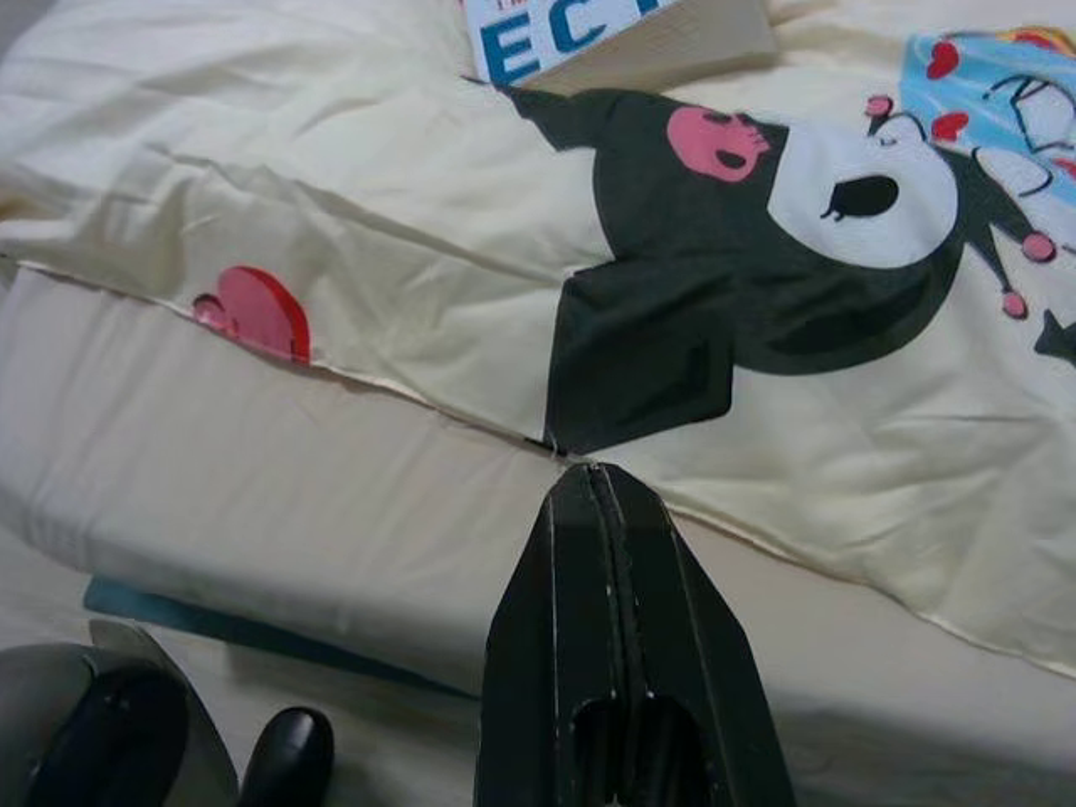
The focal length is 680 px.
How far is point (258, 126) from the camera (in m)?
0.27
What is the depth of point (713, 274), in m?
0.25
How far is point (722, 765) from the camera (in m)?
0.06
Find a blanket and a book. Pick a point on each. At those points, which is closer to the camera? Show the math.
Blanket: at (794, 310), depth: about 24.5 cm
Book: at (562, 46), depth: about 30.9 cm
Compare the depths: 24.5 < 30.9
Closer to the camera: blanket
